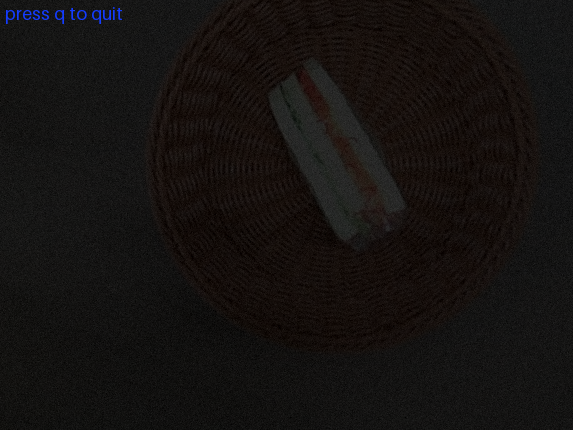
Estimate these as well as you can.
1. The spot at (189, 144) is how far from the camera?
About 44.3 centimetres.
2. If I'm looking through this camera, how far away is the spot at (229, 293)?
About 44.6 centimetres.
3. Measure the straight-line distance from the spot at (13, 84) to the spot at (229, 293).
About 25.2 centimetres.
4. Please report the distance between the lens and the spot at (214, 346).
About 50.6 centimetres.
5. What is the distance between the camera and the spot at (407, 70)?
About 44.1 centimetres.
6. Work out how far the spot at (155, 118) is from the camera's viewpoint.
About 41.5 centimetres.
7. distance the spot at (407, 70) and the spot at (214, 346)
About 29.3 centimetres.
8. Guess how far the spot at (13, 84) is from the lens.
About 46.8 centimetres.
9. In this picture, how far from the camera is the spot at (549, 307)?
About 49.0 centimetres.
